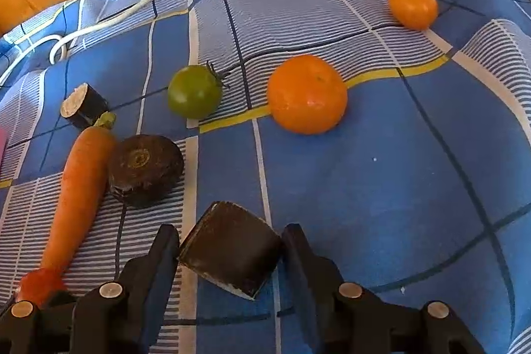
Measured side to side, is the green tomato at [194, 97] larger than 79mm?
No.

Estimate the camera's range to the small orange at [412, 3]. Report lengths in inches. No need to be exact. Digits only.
6

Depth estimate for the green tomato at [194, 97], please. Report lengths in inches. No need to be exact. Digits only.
7

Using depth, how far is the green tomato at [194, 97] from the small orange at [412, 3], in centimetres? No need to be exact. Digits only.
16

